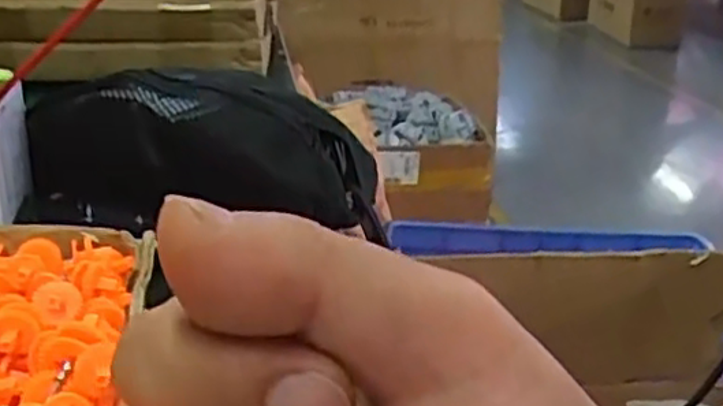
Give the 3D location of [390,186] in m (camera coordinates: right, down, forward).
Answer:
(0.063, -0.036, 1.818)

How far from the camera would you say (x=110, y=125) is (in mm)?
562

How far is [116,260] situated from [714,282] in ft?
2.528

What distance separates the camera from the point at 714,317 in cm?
100.9

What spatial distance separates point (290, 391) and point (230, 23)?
0.790 meters

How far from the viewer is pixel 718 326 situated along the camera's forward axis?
101.5 cm

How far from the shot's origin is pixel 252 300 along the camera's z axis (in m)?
0.136

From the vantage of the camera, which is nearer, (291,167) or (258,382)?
(258,382)

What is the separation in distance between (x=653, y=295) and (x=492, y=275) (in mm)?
202

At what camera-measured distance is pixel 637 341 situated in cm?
100.0

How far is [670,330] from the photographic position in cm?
100.1

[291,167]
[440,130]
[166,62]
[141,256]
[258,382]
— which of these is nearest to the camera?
[258,382]

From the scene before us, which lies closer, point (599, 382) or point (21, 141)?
point (21, 141)

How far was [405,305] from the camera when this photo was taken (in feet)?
0.463

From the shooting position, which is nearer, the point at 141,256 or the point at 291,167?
the point at 141,256

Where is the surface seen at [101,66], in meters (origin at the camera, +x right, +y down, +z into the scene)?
(-0.274, -0.144, 0.882)

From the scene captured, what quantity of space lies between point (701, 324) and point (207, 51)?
67.1 cm

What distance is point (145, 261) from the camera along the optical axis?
0.429m

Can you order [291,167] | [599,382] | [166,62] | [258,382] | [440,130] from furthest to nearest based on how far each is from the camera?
[440,130]
[599,382]
[166,62]
[291,167]
[258,382]

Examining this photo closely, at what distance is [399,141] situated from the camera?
1.841 metres

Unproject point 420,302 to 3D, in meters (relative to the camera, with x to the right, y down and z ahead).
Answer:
(0.010, 0.017, 0.142)

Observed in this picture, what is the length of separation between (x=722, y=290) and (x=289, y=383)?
96.6 cm

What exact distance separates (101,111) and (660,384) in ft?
2.600
